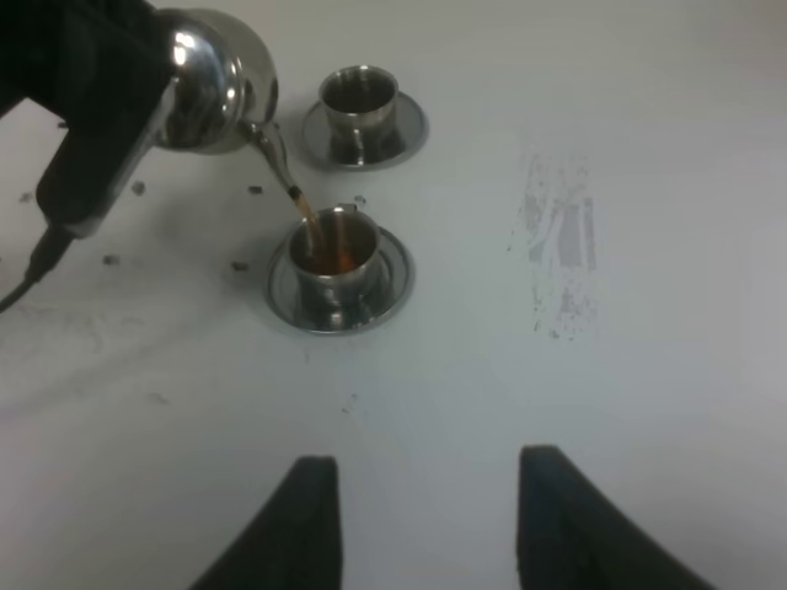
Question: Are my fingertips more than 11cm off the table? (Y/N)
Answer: Y.

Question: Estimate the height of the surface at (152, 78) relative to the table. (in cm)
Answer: 20.3cm.

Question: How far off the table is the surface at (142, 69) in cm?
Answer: 20.6cm.

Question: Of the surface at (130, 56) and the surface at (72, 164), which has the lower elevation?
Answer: The surface at (72, 164).

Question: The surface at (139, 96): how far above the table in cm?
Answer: 19.8cm.

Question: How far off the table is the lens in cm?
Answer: 36.1cm.

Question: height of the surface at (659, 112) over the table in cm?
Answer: 0.0cm.

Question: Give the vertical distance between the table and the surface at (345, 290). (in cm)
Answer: 2.7cm.

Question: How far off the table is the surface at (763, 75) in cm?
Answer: 0.0cm.

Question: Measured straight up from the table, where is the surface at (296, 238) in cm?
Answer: 3.8cm.

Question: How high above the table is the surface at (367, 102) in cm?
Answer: 2.3cm.

